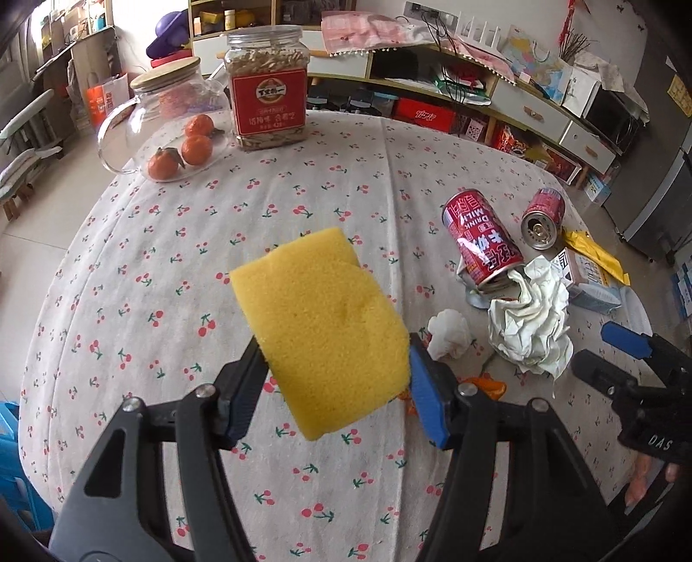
please estimate depth for the yellow sponge at (324, 329)
(Unit: centimetres) Round it.
Answer:
11 centimetres
Is pixel (343, 69) more in the foreground than pixel (389, 447)?
Answer:
Nope
What is the distance between pixel (389, 447) and the yellow sponge at (324, 329), measured point to point? (Unit: centimetres) Round it.
Answer:
10 centimetres
